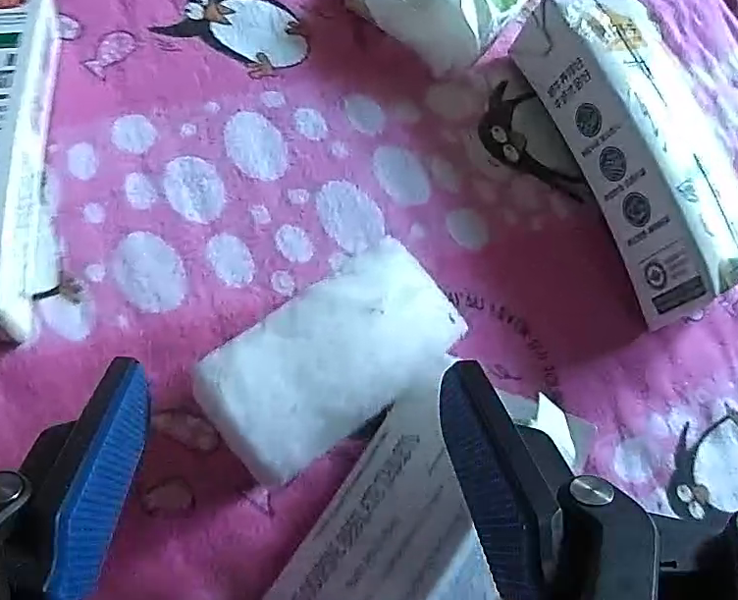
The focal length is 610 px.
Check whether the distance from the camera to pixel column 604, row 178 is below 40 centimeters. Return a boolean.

true

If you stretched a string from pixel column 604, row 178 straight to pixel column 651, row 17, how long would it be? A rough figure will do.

14 centimeters

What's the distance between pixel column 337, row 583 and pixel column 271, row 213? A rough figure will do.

10 centimeters

